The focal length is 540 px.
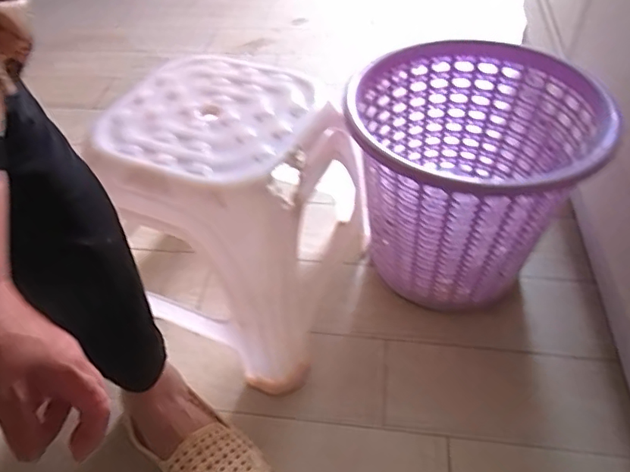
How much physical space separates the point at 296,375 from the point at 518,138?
0.412 metres

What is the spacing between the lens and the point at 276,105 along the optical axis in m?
0.572

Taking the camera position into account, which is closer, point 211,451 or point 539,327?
point 211,451

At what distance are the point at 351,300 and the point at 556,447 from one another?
0.287 metres

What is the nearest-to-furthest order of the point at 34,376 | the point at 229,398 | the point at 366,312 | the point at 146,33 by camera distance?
the point at 34,376 → the point at 229,398 → the point at 366,312 → the point at 146,33

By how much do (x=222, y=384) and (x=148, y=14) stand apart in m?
1.080

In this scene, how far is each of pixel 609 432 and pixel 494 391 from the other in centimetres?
12.1

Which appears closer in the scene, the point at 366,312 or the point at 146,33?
the point at 366,312

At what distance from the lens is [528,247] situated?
1.995 feet

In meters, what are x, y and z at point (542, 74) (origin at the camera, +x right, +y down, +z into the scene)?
(0.269, -0.192, 0.649)

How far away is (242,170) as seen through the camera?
50.4 centimetres

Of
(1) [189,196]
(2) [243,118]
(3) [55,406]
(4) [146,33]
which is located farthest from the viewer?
(4) [146,33]

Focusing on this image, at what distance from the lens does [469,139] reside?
746 mm

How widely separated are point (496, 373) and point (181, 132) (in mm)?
459

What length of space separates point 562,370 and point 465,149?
0.307m

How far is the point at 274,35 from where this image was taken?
120.8cm

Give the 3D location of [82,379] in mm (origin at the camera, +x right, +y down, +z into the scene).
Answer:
(-146, 90, 335)

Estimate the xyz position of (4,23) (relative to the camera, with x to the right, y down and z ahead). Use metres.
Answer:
(-0.173, -0.118, 0.290)

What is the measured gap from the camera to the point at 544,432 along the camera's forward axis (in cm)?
60.6

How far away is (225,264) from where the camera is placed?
0.522 metres

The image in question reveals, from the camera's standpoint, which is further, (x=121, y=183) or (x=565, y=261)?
(x=565, y=261)

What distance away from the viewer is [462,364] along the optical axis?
26.26 inches

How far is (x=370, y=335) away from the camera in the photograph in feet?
2.280
